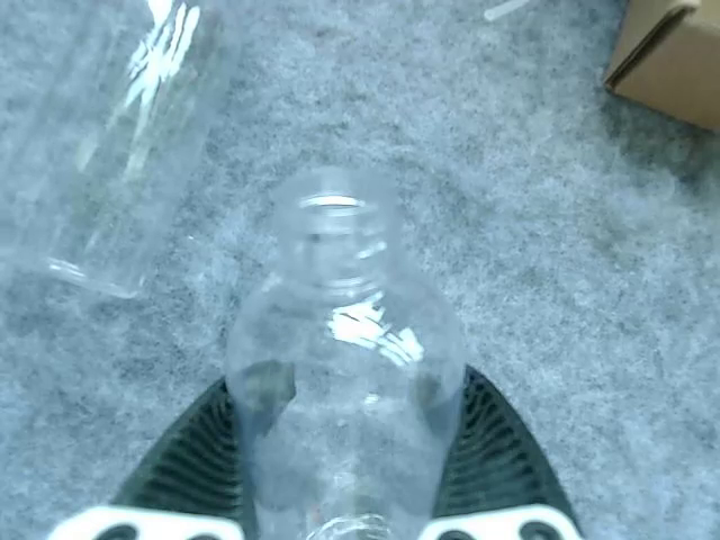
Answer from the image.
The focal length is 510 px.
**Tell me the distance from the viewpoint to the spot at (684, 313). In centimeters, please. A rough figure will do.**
It's roughly 16 cm from the lens.

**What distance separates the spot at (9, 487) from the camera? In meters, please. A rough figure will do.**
The depth is 0.14 m.

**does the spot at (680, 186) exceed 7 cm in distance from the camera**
Yes.

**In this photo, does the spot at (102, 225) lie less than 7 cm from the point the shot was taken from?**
No.

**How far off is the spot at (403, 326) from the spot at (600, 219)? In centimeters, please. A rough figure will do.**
About 8 cm, straight-line.

